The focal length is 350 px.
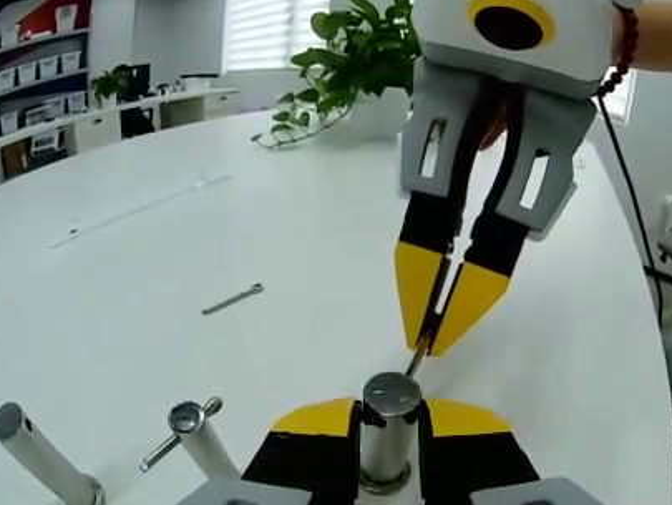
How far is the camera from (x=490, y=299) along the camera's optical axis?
0.127 m

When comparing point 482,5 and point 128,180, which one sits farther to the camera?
point 128,180

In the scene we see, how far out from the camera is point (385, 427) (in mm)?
103

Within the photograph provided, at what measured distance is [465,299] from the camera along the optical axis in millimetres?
131

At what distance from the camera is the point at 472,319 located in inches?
5.17

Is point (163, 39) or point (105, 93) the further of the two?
point (163, 39)

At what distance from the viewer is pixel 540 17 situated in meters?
0.071

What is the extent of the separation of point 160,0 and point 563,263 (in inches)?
228.83

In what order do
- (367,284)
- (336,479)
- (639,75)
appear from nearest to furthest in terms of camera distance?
(336,479), (367,284), (639,75)

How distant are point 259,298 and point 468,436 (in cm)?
19.7

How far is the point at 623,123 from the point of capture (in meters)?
1.436

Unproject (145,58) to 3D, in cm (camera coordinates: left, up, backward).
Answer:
(286.6, 271.6, -396.1)

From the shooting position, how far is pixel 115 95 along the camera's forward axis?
96.43 inches

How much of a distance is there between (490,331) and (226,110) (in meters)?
3.346

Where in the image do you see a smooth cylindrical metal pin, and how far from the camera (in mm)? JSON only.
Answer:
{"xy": [392, 432], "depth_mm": 104}

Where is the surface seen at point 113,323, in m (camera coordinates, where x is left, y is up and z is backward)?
(0.167, -0.052, -0.219)

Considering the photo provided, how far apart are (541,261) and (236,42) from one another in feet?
13.721

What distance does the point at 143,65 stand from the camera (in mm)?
2790
